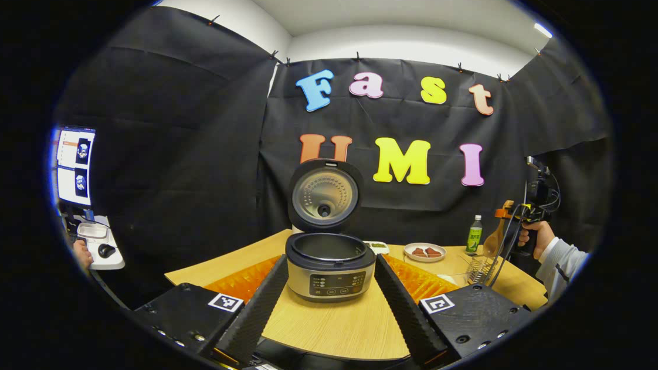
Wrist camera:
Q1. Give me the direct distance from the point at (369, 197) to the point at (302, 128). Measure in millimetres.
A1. 671

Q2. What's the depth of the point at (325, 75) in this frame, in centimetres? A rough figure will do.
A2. 115

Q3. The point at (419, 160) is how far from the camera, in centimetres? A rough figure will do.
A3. 108

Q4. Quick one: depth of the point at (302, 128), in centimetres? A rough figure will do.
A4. 119

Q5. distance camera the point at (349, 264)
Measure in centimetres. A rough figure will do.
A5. 40

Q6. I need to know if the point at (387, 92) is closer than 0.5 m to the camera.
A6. No

